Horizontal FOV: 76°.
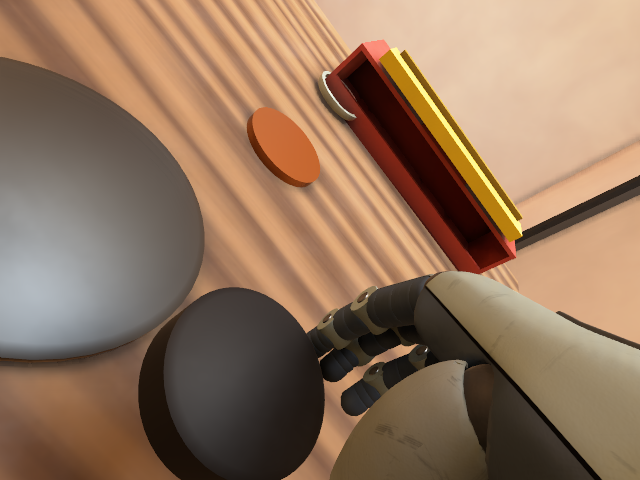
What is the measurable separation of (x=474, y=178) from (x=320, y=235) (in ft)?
0.855

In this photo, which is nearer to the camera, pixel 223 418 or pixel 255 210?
pixel 223 418

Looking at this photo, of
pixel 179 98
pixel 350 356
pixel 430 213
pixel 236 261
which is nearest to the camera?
pixel 350 356

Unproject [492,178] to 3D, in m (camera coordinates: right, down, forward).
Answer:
(0.237, -0.084, 0.557)

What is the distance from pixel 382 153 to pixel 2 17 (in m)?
0.432

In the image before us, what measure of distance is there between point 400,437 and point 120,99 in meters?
0.298

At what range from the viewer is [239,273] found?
11.49 inches

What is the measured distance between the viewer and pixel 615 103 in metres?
1.561

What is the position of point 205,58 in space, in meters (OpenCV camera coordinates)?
(-0.110, -0.175, 0.391)

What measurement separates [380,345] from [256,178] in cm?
23.2

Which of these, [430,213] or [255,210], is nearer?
[255,210]

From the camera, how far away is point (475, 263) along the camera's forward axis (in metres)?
0.602

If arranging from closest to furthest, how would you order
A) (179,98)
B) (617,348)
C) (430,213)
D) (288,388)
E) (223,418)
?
(617,348), (223,418), (288,388), (179,98), (430,213)

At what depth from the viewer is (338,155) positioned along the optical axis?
0.504 meters

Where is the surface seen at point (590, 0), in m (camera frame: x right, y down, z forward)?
(0.969, -0.858, 1.453)

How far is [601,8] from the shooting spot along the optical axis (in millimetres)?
1452

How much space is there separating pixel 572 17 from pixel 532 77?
0.744 feet

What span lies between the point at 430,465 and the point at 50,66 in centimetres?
30.7

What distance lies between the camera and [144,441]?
196 mm

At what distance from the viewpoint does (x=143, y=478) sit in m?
0.188

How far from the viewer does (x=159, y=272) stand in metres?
0.234

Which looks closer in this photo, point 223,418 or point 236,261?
point 223,418

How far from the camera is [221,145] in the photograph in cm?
34.6
